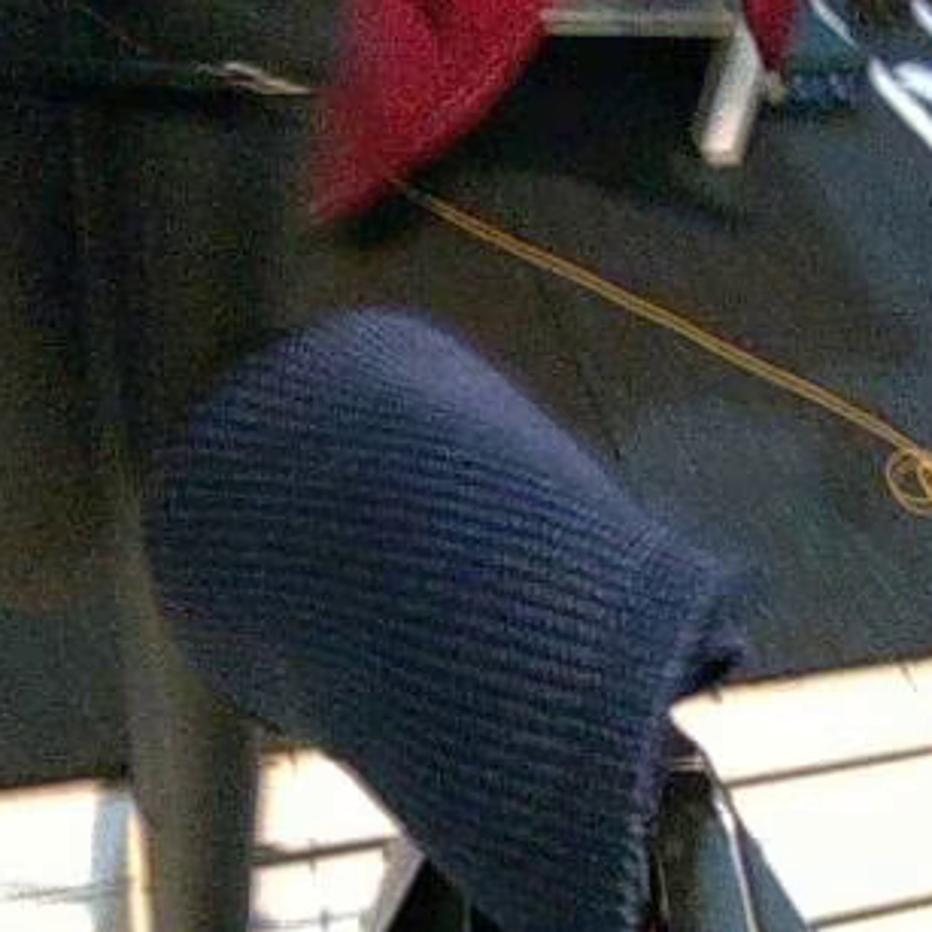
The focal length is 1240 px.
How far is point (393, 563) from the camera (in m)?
0.074
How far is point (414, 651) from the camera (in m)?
0.072
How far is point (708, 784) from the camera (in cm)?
8.6
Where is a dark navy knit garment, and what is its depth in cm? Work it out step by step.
Location: (402, 566)
Edge pixels: (387, 804), (668, 531)
Apparent size = √((668 − 387)² + (804 − 531)²) = 392 px
Real size ≈ 2.4 cm
Depth = focal length × real size / apparent size = 1240 × 2.4 / 392 = 7.6 cm
